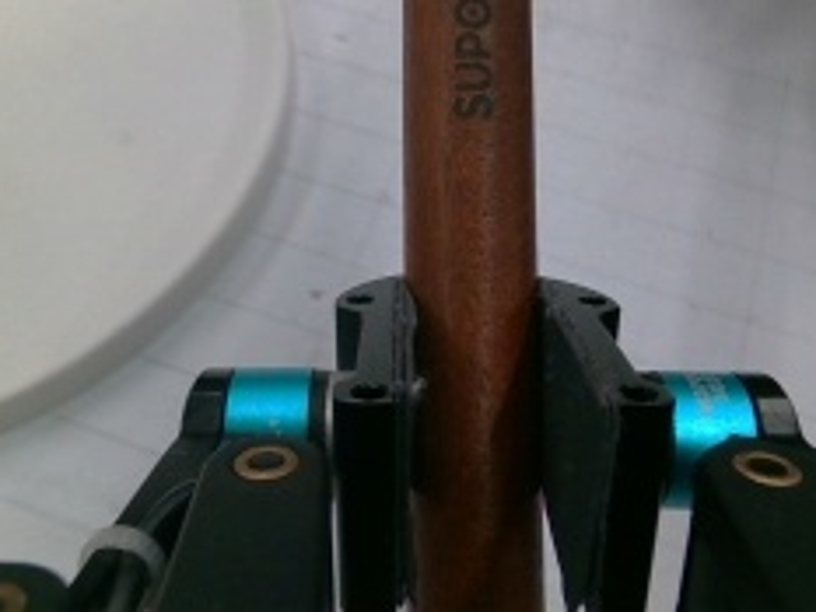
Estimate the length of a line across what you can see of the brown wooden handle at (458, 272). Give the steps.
Real size ≈ 1.7 cm
Endpoints: (407, 273), (533, 272)
Apparent size = √((533 − 407)² + (273 − 272)²) = 126 px
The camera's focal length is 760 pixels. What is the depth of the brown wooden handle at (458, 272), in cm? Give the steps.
Depth = focal length × real size / apparent size = 760 × 1.7 / 126 = 10.3 cm
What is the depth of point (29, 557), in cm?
15.4
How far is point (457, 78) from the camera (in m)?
0.103
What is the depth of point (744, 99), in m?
0.213
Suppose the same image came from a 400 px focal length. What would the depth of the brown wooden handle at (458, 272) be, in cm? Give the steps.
Depth = focal length × real size / apparent size = 400 × 1.7 / 126 = 5.4 cm
